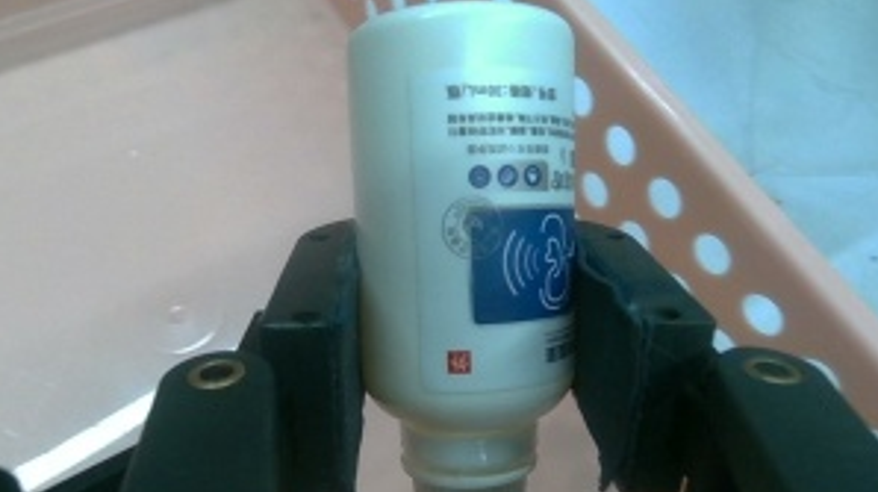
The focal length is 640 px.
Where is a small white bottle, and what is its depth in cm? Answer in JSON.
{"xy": [464, 63], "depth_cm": 7.2}
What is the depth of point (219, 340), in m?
0.183
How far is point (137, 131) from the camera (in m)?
0.208
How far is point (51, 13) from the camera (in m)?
0.221
